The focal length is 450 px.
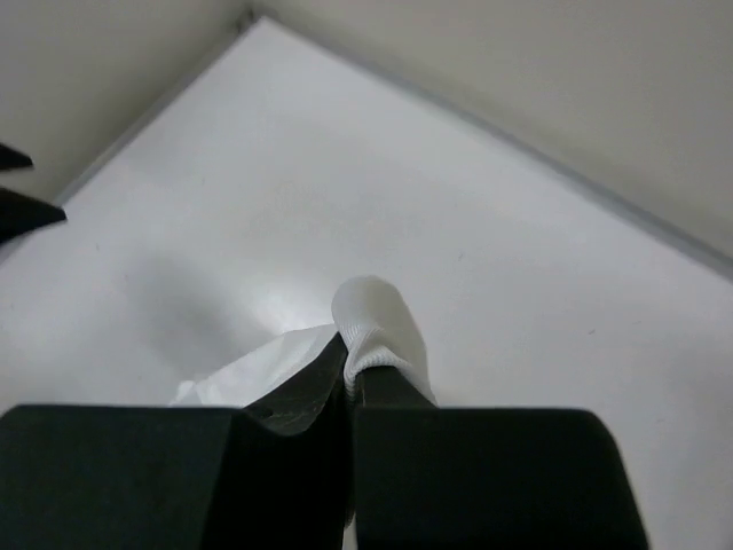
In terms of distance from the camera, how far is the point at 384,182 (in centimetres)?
63.4

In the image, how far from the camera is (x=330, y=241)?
0.61 m

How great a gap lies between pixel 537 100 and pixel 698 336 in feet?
1.07

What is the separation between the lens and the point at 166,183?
68.2 cm

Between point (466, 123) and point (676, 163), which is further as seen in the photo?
point (466, 123)

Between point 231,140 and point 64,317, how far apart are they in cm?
34.9

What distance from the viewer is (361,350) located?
0.11 m

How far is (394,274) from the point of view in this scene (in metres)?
0.58

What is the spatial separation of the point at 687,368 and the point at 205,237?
0.62 m

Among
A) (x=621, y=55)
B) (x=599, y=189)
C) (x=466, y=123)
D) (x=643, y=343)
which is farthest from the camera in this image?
(x=466, y=123)

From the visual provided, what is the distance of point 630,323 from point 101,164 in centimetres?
80.8

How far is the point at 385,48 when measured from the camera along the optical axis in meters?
0.63

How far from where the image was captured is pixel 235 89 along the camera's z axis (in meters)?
0.74

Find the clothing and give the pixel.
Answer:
(376, 315)

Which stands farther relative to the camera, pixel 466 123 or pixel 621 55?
pixel 466 123

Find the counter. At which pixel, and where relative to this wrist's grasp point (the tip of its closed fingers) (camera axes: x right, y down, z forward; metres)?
(344, 171), offset (-0.041, -0.164, 0.500)

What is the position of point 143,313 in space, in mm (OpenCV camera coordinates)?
(-315, 56, 604)

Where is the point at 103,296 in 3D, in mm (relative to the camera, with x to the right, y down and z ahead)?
(-381, 34, 621)

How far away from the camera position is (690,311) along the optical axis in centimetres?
51.6
